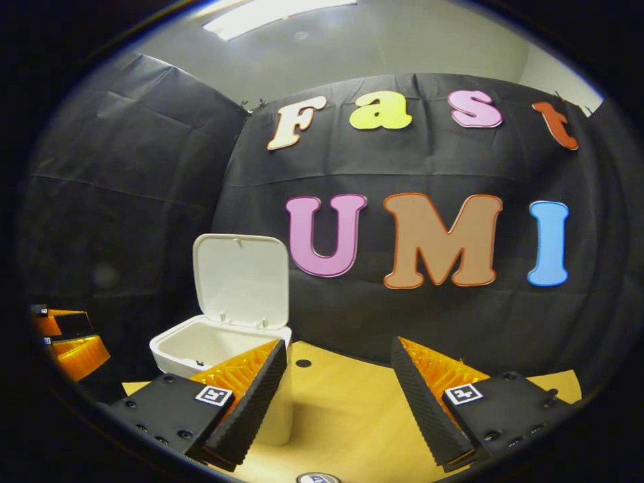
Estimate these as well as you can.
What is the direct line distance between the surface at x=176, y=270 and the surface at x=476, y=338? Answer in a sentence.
The vector from the surface at x=176, y=270 to the surface at x=476, y=338 has a length of 47.1 in.

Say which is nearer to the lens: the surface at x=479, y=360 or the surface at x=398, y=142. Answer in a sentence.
In the comparison between the surface at x=479, y=360 and the surface at x=398, y=142, the closer to the camera is the surface at x=479, y=360.

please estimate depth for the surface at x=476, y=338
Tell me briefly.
The surface at x=476, y=338 sits 19.0 in from the camera.

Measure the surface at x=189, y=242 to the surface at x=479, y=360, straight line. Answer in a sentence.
Measured point to point, the surface at x=189, y=242 and the surface at x=479, y=360 are 49.7 in apart.

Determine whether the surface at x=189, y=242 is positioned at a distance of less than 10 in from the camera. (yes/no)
no

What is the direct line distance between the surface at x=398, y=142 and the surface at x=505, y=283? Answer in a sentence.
The surface at x=505, y=283 lies at a distance from the surface at x=398, y=142 of about 23.9 in.

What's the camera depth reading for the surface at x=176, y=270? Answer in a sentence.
The camera is separated from the surface at x=176, y=270 by 32.8 in.

